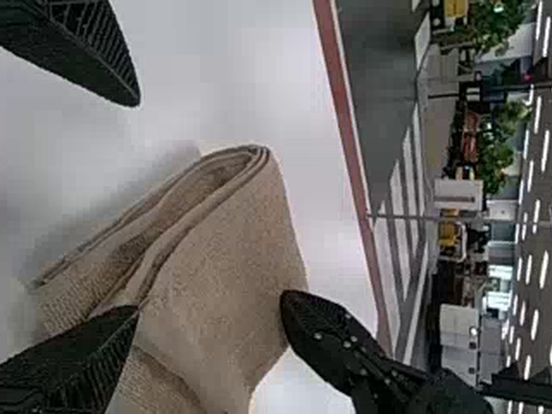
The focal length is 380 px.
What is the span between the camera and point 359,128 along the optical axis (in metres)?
3.440

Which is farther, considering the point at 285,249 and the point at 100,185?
the point at 285,249

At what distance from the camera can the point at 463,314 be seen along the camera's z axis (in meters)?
7.843

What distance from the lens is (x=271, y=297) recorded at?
0.330 meters

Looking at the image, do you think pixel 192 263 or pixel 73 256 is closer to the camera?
pixel 73 256

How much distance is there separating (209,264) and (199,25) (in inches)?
7.59

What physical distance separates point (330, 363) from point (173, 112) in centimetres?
22.5

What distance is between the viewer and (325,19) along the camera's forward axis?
8.750 ft

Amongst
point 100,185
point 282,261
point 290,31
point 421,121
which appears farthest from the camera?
point 421,121

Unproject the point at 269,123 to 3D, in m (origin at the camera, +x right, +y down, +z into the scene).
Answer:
(-0.006, -0.091, 0.406)

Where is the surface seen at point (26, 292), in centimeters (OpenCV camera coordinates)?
(-12.9, 4.4, 19.7)

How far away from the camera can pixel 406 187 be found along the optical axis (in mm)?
5476

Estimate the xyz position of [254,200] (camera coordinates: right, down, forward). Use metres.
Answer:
(-0.017, -0.005, 0.296)

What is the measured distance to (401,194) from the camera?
516.2cm

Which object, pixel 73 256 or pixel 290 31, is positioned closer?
pixel 73 256

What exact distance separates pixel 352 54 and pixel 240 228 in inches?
130.19

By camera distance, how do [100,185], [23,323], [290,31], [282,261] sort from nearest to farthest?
[23,323]
[100,185]
[282,261]
[290,31]

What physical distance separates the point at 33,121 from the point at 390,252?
15.711 feet

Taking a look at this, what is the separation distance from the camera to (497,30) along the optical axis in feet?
25.343

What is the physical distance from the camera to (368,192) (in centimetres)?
375.8

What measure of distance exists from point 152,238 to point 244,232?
0.249ft

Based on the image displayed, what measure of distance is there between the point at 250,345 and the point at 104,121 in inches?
8.06

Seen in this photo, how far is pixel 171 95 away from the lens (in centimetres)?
28.0
